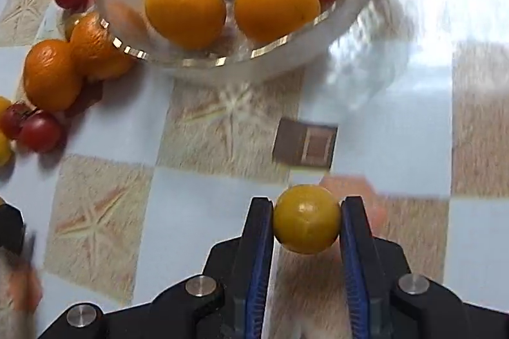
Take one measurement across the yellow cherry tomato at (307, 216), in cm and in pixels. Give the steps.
Physical size ≈ 2.1 cm
Edge pixels: (307, 184), (307, 255)
Size in the image = 255 − 184 = 71 px
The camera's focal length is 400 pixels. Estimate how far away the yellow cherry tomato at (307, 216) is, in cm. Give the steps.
Depth = focal length × physical size ÷ size in the image = 400 × 2.1 ÷ 71 = 11.8 cm
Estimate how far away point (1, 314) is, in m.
0.158
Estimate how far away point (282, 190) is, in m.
0.155
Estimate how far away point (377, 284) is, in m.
0.076
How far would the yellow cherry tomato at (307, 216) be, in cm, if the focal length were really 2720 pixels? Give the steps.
Depth = focal length × physical size ÷ size in the image = 2720 × 2.1 ÷ 71 = 80.5 cm
